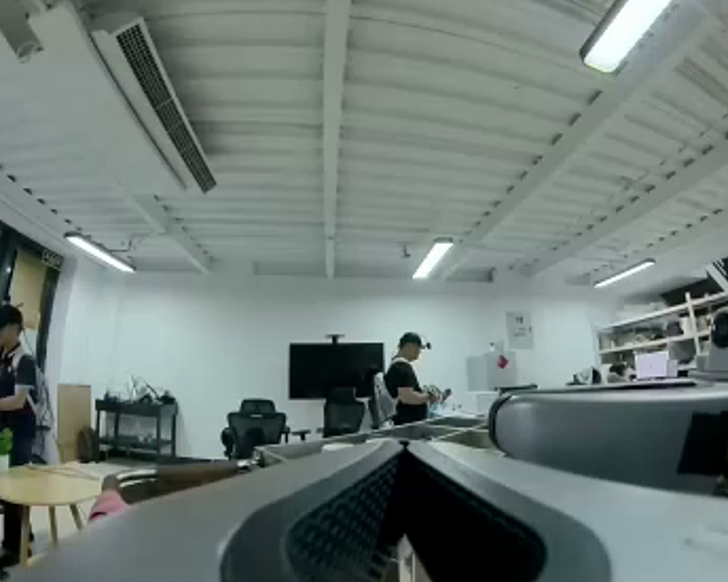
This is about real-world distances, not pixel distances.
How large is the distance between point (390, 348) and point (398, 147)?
8.481ft

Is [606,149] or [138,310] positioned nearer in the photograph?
[606,149]

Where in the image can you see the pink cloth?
(106, 502)

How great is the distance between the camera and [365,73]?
1.67 m

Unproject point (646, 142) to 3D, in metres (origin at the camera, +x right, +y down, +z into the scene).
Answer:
(2.381, -1.252, 1.932)

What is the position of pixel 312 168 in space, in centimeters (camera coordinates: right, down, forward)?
(-42.5, -97.2, 243.4)

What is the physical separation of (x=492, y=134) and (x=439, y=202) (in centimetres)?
88.4

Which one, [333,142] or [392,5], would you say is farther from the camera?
[333,142]

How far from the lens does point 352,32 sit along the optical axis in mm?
1431

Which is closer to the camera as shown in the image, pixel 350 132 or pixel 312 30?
pixel 312 30

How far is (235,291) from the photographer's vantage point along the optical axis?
4.03m

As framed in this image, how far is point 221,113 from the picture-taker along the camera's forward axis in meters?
1.89

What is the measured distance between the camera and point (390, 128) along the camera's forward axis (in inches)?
81.64

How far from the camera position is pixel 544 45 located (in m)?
1.39

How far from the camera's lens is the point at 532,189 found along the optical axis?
96.98 inches

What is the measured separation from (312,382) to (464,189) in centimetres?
272.9

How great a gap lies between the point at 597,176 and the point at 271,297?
391.3cm

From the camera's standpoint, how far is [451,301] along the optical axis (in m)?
4.32
